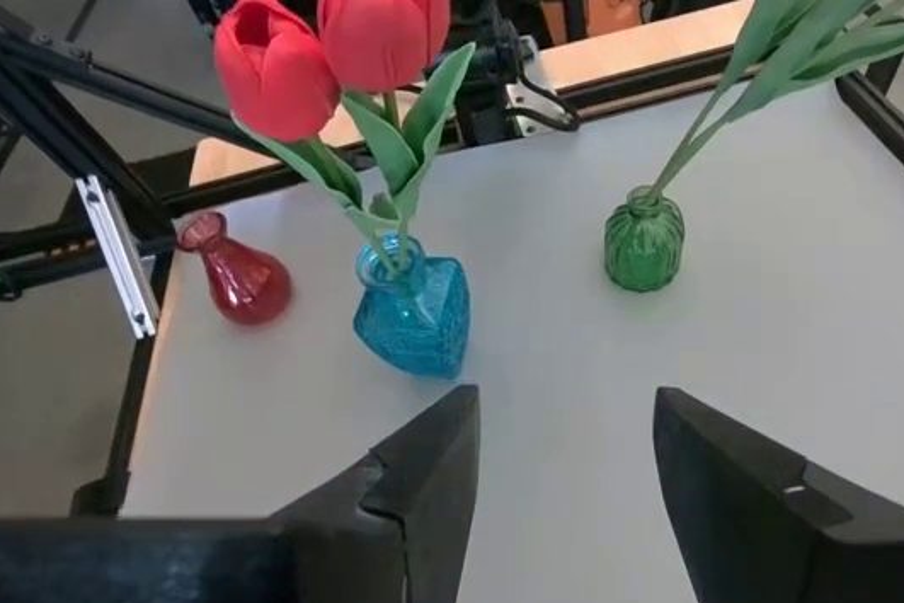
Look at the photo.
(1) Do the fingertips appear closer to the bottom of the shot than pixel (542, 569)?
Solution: No.
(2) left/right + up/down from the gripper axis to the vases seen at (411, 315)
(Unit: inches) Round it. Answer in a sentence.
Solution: The sideways and vertical offset from the gripper's axis to the vases seen at (411, 315) is 3 in left and 3 in down.
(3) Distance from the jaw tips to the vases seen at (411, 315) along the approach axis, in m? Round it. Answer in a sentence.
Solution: Along the gripper's pointing direction, the vases seen at (411, 315) lies ahead of the fingertips by 0.25 m.
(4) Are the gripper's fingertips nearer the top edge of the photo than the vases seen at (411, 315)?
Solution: No.
